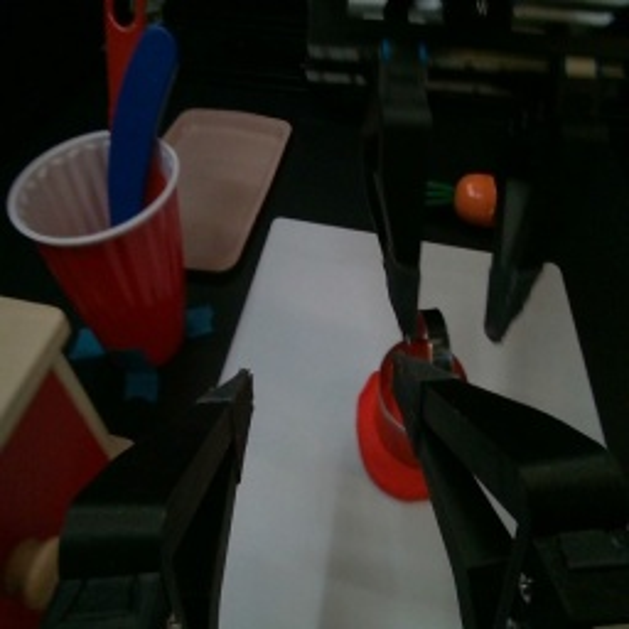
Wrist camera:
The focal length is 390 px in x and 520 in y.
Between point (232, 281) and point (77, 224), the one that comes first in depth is point (77, 224).
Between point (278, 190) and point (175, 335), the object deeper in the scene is point (278, 190).
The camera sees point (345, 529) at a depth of 21.9 centimetres.
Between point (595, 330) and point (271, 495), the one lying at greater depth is point (595, 330).
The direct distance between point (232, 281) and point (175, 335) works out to 6.6 centimetres.
